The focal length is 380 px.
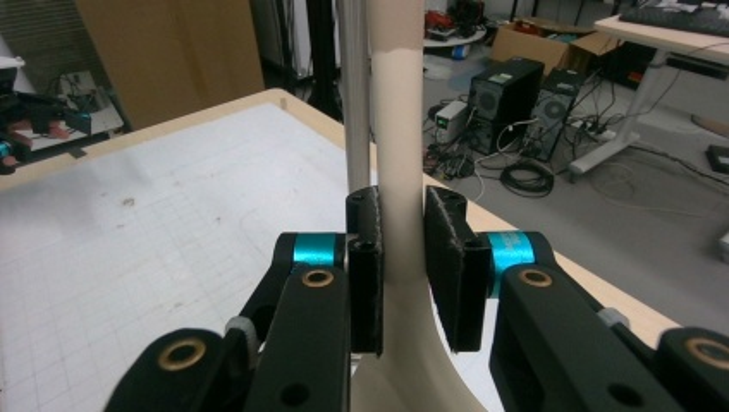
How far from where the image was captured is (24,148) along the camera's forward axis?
0.446 metres

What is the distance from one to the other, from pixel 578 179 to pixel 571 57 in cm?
100.5

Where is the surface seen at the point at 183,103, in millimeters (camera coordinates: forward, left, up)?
(1931, 940, 527)

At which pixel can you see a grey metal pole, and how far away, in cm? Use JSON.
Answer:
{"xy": [349, 95], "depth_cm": 25.9}

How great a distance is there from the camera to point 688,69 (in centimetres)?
148.0

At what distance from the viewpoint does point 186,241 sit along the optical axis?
19.67 inches

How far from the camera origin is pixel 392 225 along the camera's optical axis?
10.8 cm

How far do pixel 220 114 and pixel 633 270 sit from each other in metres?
1.389

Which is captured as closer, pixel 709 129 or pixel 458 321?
pixel 458 321

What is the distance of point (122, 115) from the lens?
1943mm

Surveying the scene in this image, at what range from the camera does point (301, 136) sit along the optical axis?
70.9cm

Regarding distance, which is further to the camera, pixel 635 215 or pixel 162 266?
pixel 635 215

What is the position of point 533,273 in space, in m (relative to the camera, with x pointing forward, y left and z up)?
(0.069, -0.031, -0.013)

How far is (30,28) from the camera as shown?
2112 millimetres

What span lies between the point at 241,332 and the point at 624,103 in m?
2.763

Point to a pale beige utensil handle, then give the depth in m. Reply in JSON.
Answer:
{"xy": [396, 129], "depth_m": 0.098}

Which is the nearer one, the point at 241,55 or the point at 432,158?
the point at 432,158

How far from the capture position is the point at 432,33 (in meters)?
2.738

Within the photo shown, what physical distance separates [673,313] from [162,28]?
2.281 meters
